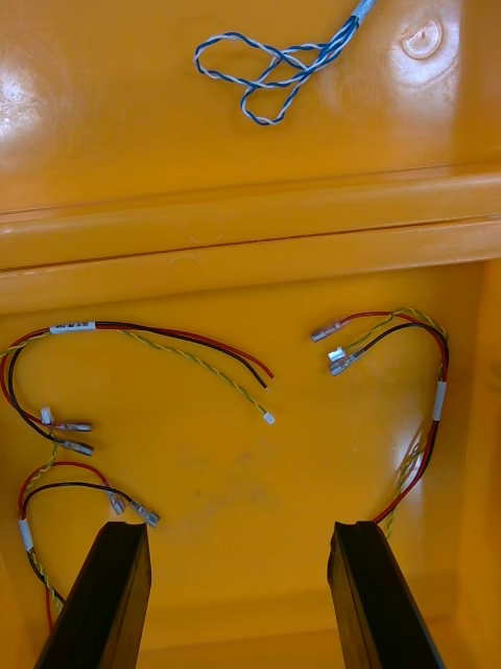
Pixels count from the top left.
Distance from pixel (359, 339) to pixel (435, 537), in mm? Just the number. 158
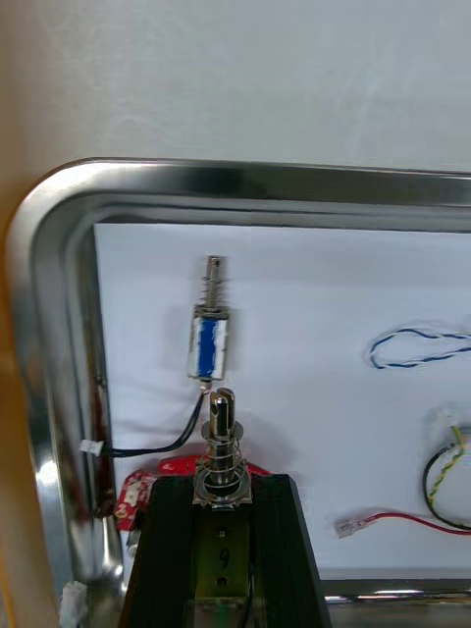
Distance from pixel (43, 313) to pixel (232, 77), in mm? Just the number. 114
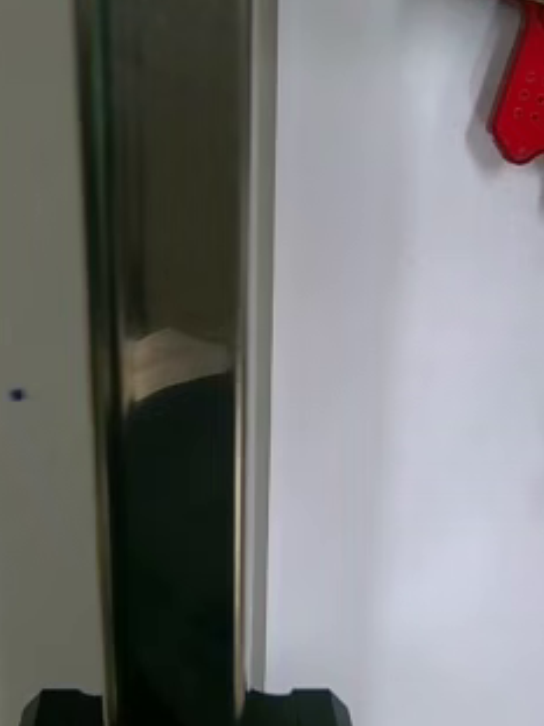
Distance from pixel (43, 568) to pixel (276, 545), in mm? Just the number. 33
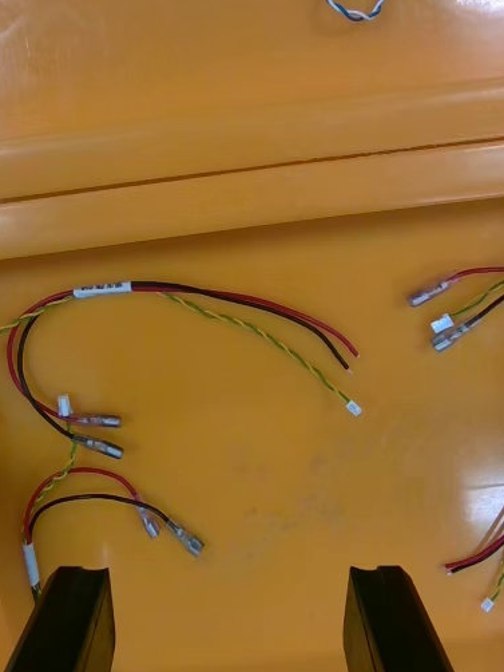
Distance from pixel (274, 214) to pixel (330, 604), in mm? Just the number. 211
